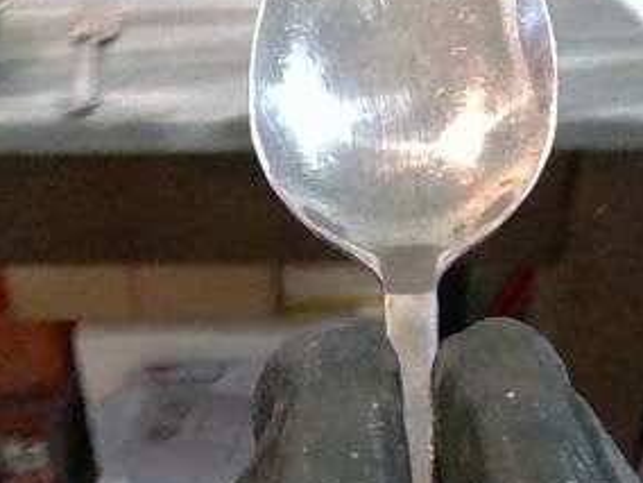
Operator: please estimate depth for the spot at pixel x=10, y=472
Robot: 113.7 cm
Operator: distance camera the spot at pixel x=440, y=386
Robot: 8.7 cm
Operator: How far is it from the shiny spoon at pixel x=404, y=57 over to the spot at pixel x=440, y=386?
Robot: 4.9 cm
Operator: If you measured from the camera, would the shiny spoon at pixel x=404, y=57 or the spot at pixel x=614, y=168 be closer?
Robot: the shiny spoon at pixel x=404, y=57
